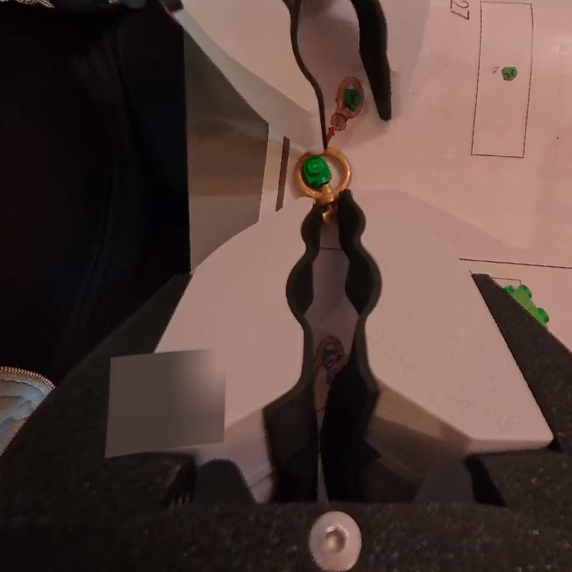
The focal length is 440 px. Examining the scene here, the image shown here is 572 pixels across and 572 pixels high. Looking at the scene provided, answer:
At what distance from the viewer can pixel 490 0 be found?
13.9 cm

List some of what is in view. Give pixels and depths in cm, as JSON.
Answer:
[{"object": "green stud", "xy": [316, 170], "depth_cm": 13.9}, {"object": "open instruction booklet", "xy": [570, 210], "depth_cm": 13.1}]

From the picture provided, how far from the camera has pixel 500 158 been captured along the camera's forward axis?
13.6 centimetres

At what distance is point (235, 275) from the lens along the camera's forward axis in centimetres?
9.7

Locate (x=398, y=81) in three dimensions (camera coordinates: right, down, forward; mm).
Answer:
(33, -61, 122)

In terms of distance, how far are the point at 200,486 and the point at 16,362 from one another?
215 mm

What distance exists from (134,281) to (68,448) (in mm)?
220

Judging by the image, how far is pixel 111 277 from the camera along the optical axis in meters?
0.27

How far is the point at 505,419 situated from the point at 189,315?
0.06m

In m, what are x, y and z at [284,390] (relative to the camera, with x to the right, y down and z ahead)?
(0.000, 0.016, 0.073)

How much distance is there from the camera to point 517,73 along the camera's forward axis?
13.6 cm

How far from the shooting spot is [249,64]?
4.27 inches

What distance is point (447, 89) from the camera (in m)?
0.14

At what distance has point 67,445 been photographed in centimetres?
7.0
